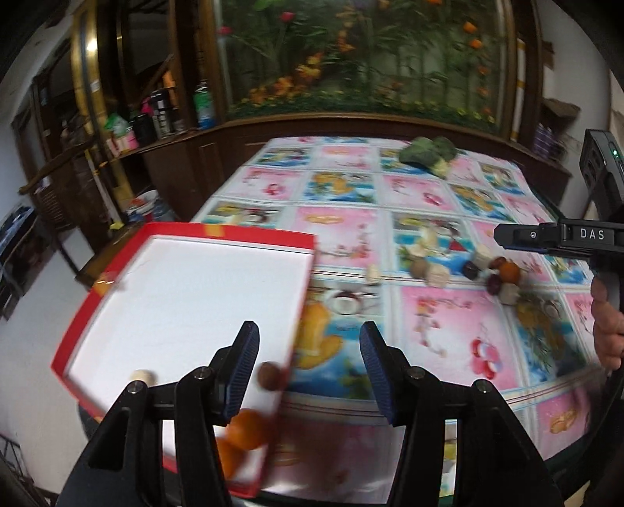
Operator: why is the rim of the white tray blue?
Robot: The rim isn't blue, it's red.
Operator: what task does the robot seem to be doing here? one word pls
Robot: Sorting
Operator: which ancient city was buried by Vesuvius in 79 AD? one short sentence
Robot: Pompeii was buried by the eruption of Vesuvius in 79 AD.
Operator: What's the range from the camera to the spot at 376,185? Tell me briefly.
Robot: 43 cm.
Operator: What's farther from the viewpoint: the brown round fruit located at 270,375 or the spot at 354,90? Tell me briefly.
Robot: The spot at 354,90 is farther.
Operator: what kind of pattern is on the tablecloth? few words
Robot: checked squares with colourful printed pictures
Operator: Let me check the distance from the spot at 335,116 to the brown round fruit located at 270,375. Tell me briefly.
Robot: approx 132 cm
